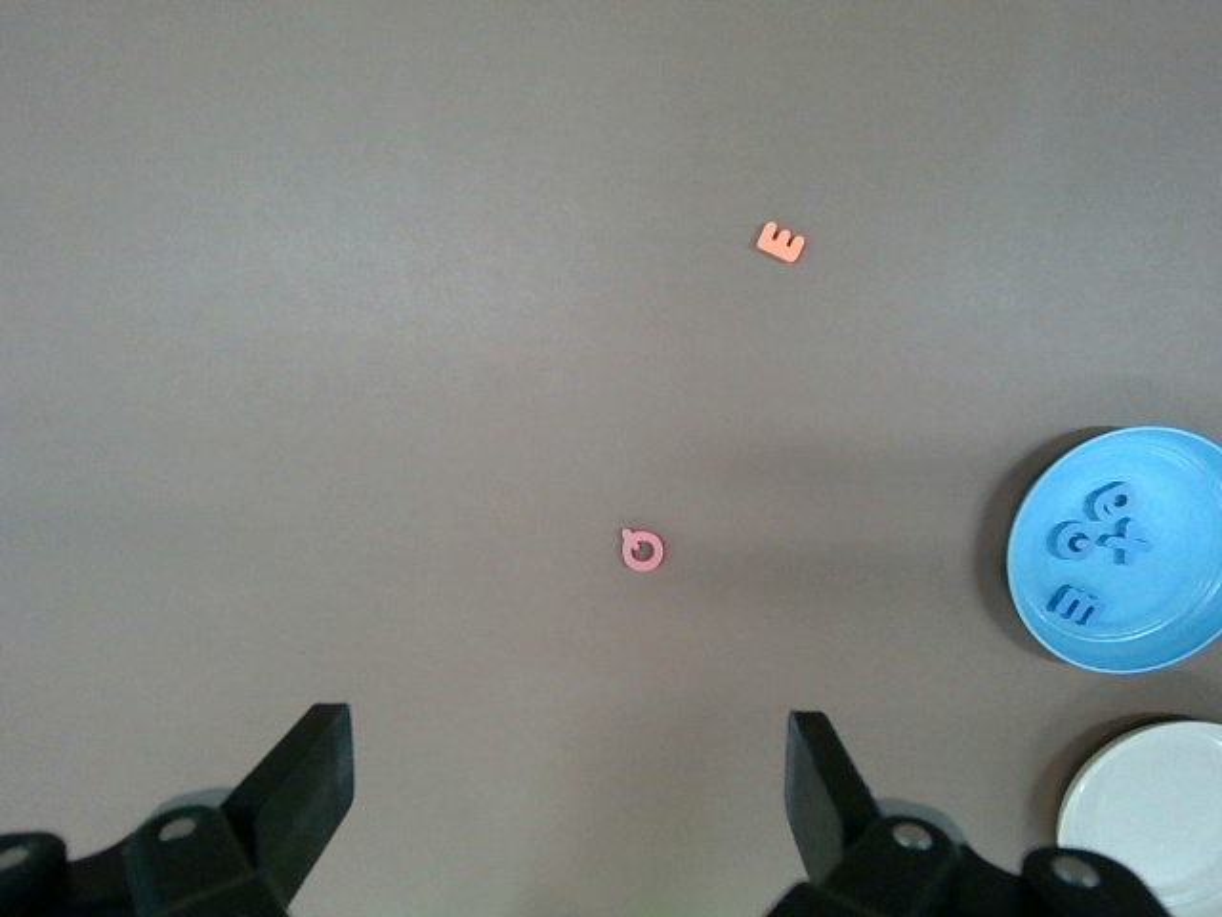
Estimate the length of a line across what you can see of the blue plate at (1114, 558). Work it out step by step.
Real size ≈ 19.3 cm
Opposite edges: (1114, 432), (1114, 671)
Size in the image = 671 - 432 = 239 px
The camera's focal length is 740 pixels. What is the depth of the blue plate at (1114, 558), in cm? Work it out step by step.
Depth = focal length * real size / size in the image = 740 * 19.3 / 239 = 59.8 cm
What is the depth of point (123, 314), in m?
0.57
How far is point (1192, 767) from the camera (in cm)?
61.6
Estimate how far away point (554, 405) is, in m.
0.58
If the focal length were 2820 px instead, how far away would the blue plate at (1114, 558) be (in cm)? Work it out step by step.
Depth = focal length * real size / size in the image = 2820 * 19.3 / 239 = 227.7 cm
